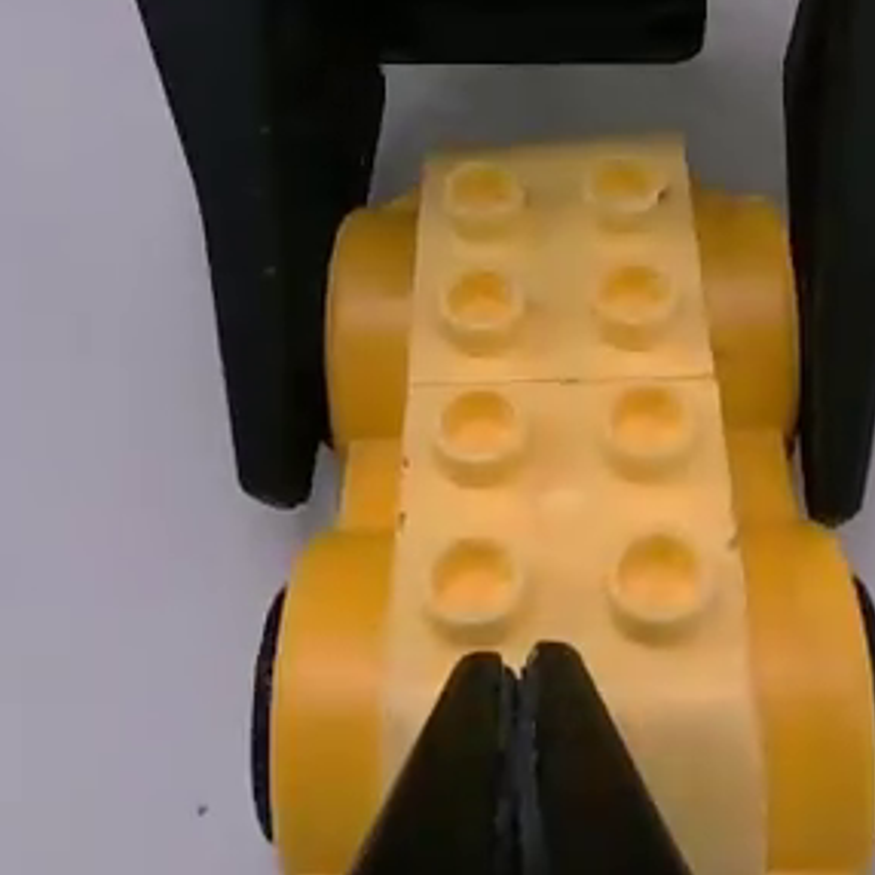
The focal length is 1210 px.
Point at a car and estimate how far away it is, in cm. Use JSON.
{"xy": [561, 448], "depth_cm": 11.6}
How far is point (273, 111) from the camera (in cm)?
13.0
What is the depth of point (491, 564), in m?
0.11
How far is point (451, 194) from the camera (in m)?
0.14
